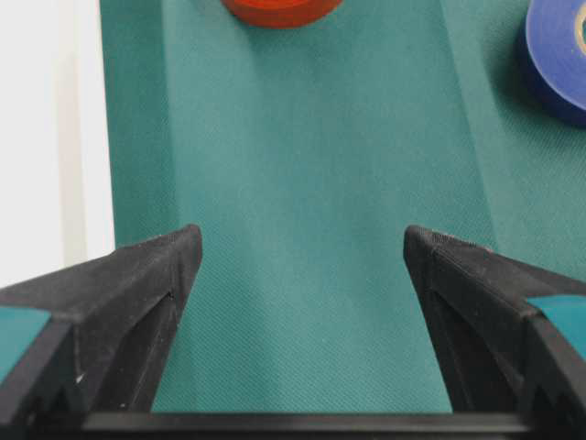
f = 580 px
Input: Tell me the depth offset from the surface at <34, 351> to the surface at <441, 16>. In cm, please.
Output: 16.7 cm
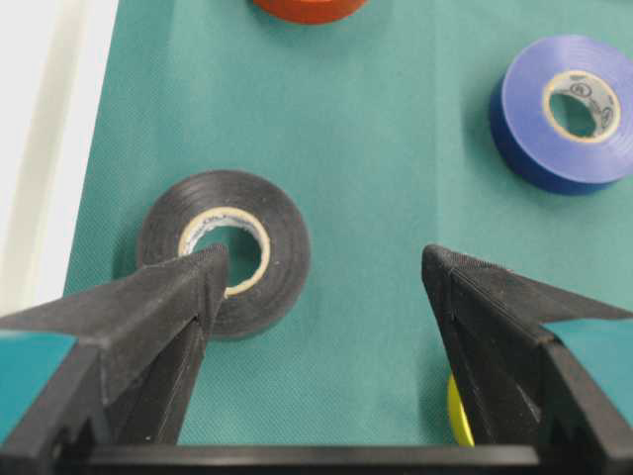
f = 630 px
Input: Tell me the depth offset from the surface at <143, 424> to the surface at <109, 245>. In cm, please.
Output: 13.8 cm
